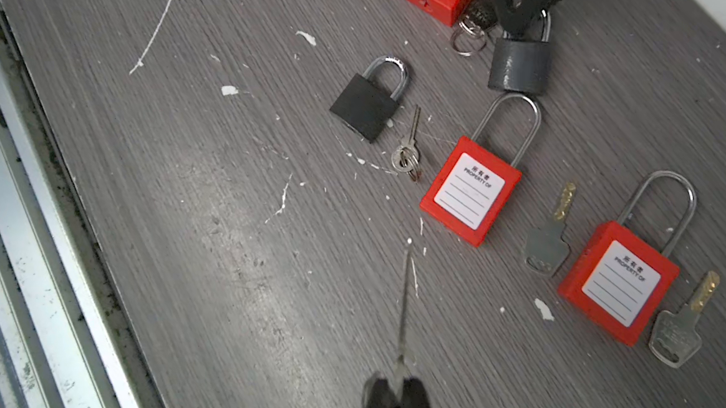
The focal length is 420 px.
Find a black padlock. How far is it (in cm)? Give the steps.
Pixel: (363, 105)
Edges: (350, 127), (400, 59)
Size in pixels = √((400 − 350)² + (127 − 59)²) = 84 px
Actual size ≈ 5.4 cm
Distance from the camera = focal length × actual size / size in pixels = 420 × 5.4 / 84 = 27.0 cm
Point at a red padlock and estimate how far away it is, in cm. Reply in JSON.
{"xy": [620, 276], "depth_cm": 21.2}
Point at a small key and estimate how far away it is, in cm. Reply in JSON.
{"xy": [675, 341], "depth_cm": 21.9}
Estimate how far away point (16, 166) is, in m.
0.286
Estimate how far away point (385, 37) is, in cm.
27.3
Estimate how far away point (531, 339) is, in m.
0.229
